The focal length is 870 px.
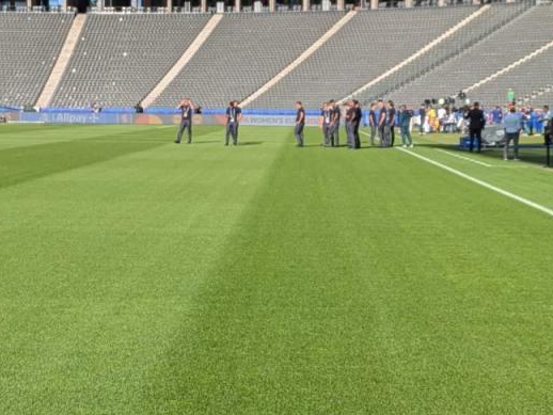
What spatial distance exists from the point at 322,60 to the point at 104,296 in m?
57.4

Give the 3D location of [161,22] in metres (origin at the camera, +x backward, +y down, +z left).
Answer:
(-70.57, -15.22, 9.46)

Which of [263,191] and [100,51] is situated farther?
[100,51]

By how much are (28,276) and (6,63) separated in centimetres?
6291

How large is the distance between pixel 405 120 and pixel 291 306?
25.8m

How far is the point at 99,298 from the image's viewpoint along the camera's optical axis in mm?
6507

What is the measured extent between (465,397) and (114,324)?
2.41 m

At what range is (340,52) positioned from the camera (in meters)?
63.1

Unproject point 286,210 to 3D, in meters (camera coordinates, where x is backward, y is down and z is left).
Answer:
(-12.00, 0.04, -0.14)

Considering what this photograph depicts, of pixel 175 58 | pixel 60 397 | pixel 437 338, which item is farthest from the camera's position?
pixel 175 58

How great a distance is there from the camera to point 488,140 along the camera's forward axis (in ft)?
100

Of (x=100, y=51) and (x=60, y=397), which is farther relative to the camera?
(x=100, y=51)

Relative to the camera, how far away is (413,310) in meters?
6.27

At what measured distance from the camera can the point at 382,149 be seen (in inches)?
1141

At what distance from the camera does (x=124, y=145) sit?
27.9m

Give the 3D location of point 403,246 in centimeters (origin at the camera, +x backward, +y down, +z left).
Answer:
(-908, 41, -131)

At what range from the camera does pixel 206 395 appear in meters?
4.37

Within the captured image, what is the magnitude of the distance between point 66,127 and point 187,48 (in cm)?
2297

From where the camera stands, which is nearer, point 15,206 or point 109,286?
point 109,286

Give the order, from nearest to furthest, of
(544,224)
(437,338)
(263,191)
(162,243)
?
(437,338)
(162,243)
(544,224)
(263,191)

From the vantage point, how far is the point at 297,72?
6211cm

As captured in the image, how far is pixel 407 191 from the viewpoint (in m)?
15.0

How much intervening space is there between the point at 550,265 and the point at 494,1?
60.3 meters
